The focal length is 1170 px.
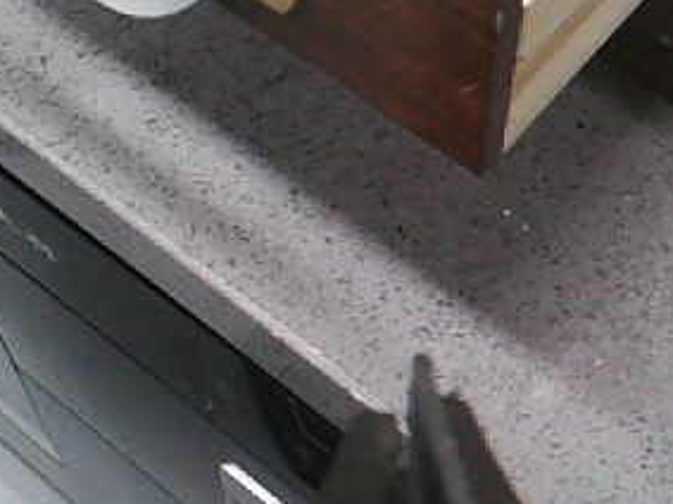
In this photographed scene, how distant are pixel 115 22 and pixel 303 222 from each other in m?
0.120

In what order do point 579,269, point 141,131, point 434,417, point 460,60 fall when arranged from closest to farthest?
point 434,417
point 460,60
point 579,269
point 141,131

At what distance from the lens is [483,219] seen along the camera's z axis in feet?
1.373

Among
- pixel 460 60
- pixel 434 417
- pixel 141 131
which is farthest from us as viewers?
pixel 141 131

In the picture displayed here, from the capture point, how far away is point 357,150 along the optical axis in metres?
0.433

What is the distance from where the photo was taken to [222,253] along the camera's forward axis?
41.2cm

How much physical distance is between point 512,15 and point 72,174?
9.03 inches

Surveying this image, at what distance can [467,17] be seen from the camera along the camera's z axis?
0.820 ft

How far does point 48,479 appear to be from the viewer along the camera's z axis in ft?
3.950

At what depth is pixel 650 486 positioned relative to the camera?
368mm

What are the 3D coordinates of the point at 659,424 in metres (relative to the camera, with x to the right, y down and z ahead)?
(0.105, 0.056, 0.379)

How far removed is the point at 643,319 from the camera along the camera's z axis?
0.398 m

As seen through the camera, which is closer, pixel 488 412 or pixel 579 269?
pixel 488 412

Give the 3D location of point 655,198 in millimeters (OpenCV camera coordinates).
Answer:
(117, -20, 424)

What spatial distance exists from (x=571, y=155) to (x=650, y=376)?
0.091 m

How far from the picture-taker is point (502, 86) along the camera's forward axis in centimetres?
26.9

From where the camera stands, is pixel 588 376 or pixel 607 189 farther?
pixel 607 189

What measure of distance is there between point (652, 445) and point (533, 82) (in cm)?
14.5

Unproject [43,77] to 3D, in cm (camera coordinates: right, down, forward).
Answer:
(-11.1, -6.7, 45.1)

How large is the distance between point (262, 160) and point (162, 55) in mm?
64

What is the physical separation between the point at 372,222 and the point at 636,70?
0.124 meters

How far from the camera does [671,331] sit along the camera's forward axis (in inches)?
15.59

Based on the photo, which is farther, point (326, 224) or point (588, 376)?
point (326, 224)
